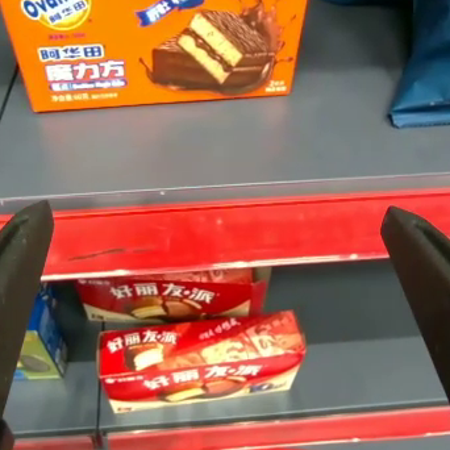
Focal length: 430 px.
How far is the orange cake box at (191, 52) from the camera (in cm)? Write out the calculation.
True span: about 17.9 cm
Endpoints: (15, 52), (298, 52)
Apparent span = 298 - 15 = 283 px
Distance from the camera = focal length * true span / apparent span = 430 * 17.9 / 283 = 27.2 cm
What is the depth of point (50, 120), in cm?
29.0
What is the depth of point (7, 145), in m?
0.273
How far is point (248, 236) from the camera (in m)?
0.252
